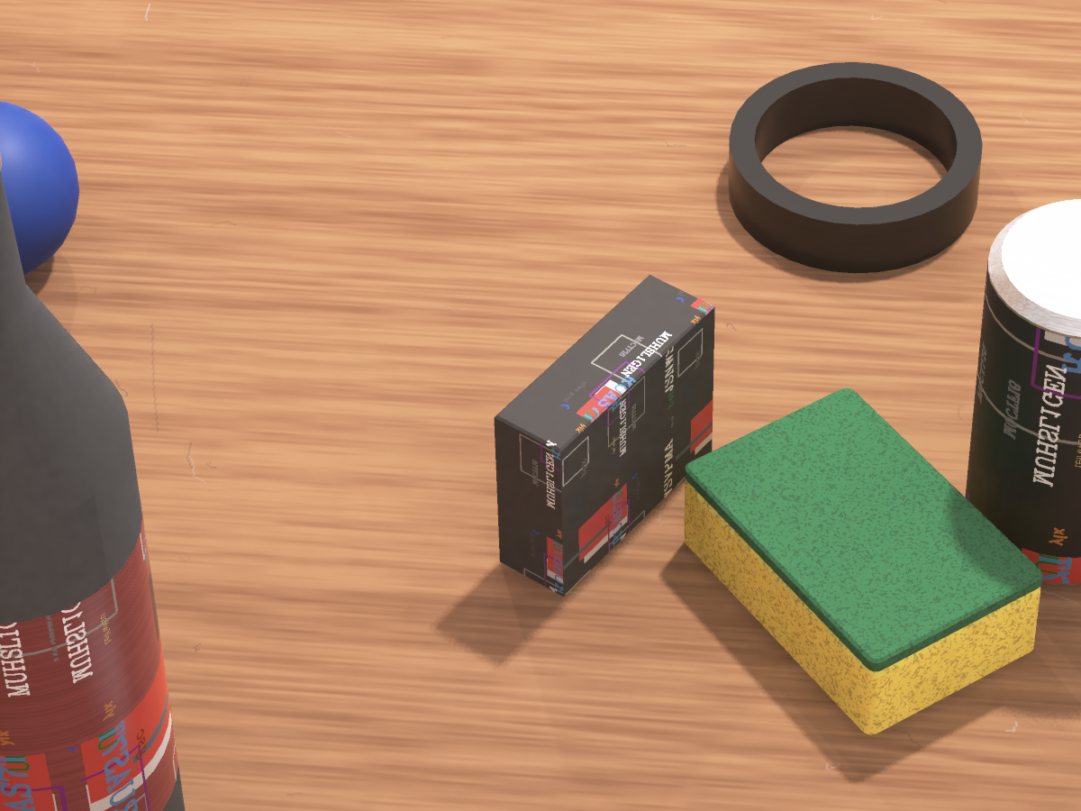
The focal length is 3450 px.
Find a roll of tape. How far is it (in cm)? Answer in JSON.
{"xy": [844, 226], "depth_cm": 126.6}
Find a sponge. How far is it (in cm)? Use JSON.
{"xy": [861, 560], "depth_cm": 112.5}
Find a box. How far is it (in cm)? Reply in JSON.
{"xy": [604, 433], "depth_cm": 113.9}
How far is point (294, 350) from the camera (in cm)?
125.7
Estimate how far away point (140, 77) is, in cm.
137.2
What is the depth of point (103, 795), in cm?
102.3
